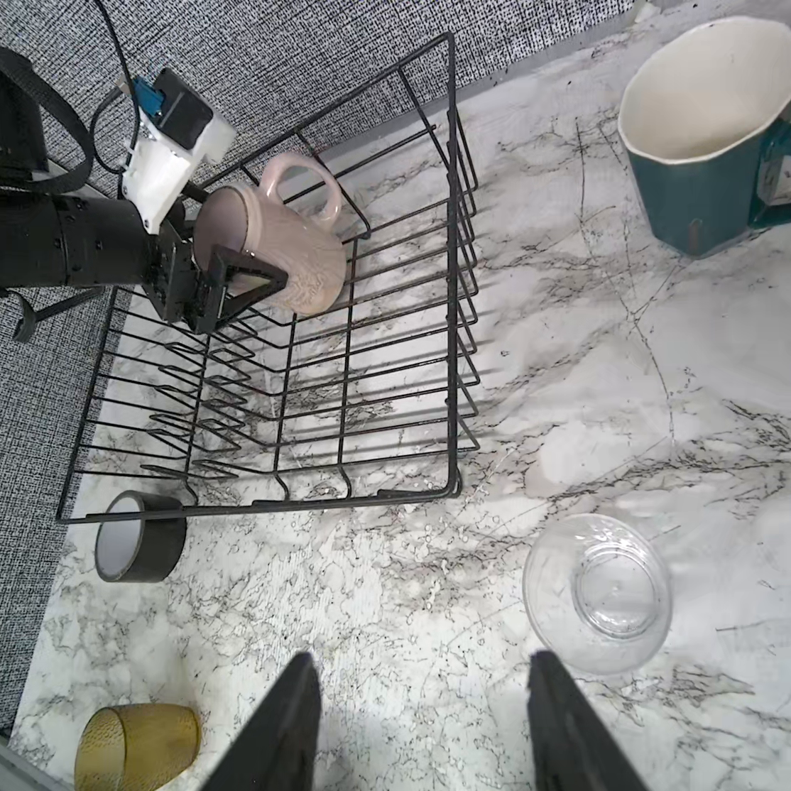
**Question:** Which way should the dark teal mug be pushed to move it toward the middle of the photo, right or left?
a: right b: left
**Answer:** b

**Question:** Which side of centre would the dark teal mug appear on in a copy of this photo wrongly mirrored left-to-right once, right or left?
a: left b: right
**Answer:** a

